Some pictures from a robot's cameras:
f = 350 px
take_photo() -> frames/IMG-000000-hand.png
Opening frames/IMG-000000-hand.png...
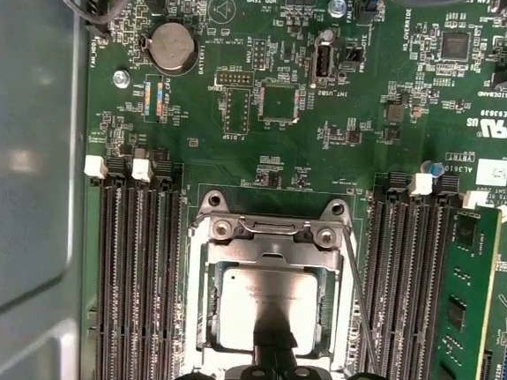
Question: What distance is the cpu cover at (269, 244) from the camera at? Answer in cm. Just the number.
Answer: 15.4

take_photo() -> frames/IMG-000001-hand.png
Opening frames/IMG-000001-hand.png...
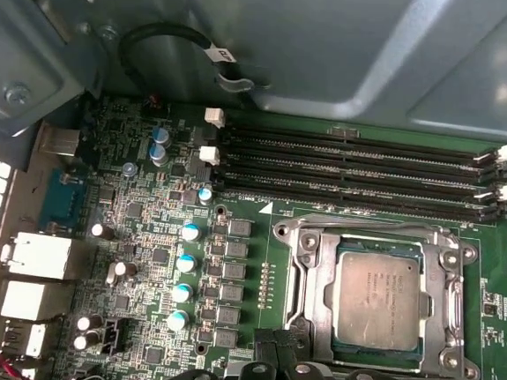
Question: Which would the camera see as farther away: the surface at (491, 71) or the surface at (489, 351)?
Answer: surface at (489, 351)

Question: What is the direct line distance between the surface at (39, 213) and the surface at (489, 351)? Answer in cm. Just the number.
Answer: 22.2

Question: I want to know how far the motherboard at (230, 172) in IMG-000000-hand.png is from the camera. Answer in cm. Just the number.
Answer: 16.0

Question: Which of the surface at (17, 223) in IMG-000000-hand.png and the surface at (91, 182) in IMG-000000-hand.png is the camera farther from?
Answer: surface at (91, 182) in IMG-000000-hand.png

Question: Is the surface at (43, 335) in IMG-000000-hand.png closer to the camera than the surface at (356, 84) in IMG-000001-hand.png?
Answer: yes

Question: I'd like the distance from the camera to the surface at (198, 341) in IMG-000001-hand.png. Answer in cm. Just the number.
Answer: 16.1

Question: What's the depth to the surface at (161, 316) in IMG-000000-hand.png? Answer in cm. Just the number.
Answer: 16.2

